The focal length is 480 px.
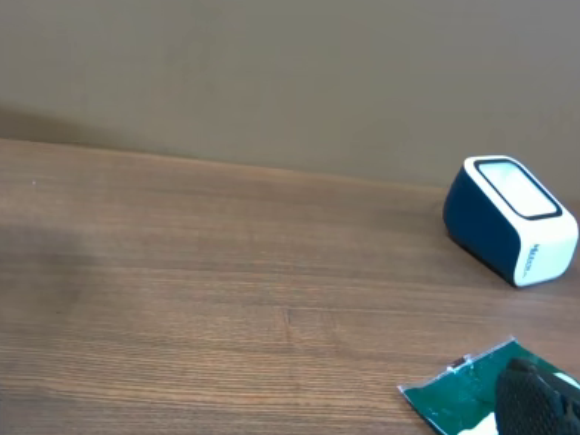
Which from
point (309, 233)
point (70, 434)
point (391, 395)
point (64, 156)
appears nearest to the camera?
point (70, 434)

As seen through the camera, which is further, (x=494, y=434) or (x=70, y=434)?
(x=70, y=434)

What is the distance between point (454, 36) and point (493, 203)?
0.738 ft

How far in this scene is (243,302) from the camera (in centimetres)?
39.0

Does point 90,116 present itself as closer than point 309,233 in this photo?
No

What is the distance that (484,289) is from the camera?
475mm

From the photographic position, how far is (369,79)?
23.65 inches

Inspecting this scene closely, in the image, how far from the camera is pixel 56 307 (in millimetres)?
341

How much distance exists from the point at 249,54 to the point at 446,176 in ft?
1.05

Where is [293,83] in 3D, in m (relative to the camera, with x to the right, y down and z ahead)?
(0.003, -0.164, 0.593)

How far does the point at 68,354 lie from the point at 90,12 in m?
0.40

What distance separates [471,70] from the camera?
24.02 inches

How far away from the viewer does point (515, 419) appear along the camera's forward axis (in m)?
0.09

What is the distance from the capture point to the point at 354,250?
19.41 inches

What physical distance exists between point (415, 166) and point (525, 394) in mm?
607

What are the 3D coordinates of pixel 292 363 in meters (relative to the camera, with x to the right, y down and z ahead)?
(0.001, 0.103, 0.342)

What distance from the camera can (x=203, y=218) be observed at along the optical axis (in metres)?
0.49

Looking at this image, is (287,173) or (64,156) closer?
(64,156)

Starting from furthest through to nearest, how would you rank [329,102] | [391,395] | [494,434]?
[329,102] → [391,395] → [494,434]

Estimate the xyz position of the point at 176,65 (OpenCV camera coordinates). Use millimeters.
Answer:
(-136, -181, 564)

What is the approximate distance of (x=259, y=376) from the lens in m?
0.32

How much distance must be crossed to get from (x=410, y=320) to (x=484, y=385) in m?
0.07

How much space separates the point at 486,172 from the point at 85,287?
0.40 m
